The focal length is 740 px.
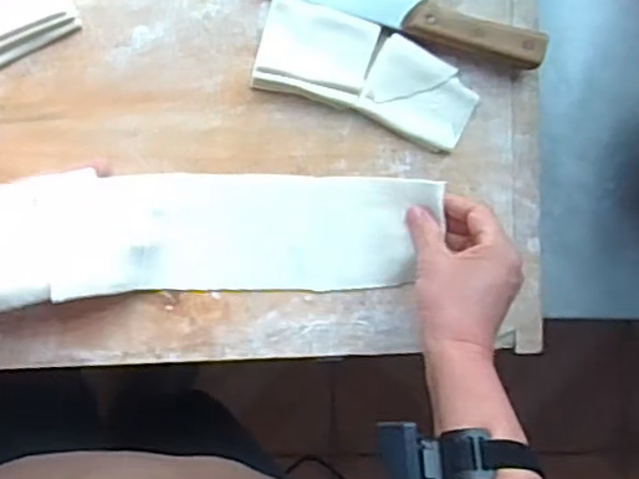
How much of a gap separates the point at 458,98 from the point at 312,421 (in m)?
1.015

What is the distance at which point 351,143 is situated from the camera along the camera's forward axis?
2.237 ft

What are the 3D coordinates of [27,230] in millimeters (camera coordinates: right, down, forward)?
(-235, -7, 567)

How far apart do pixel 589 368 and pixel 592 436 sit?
0.450 ft

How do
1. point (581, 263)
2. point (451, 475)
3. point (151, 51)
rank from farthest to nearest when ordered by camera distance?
point (581, 263), point (151, 51), point (451, 475)

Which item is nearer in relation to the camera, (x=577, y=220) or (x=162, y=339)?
(x=162, y=339)

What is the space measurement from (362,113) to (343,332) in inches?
7.79

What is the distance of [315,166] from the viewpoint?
2.212 ft

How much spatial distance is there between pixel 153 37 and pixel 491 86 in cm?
30.8

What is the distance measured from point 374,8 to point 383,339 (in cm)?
29.9

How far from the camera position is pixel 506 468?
1.807 ft

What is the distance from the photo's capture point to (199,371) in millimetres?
1392

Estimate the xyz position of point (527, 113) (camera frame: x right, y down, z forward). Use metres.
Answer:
(0.180, -0.114, 0.711)

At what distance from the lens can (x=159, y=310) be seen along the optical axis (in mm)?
652

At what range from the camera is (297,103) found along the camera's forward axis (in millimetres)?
674

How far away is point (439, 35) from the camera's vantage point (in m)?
0.668

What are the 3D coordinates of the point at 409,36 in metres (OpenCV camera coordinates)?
(0.075, -0.179, 0.675)

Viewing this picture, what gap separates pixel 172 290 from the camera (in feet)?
2.145

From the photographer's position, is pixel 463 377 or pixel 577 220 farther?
pixel 577 220

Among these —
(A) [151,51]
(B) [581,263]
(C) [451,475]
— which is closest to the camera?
(C) [451,475]

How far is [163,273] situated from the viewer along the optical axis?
0.641 meters

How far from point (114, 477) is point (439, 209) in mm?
348

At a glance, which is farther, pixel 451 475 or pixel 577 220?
pixel 577 220
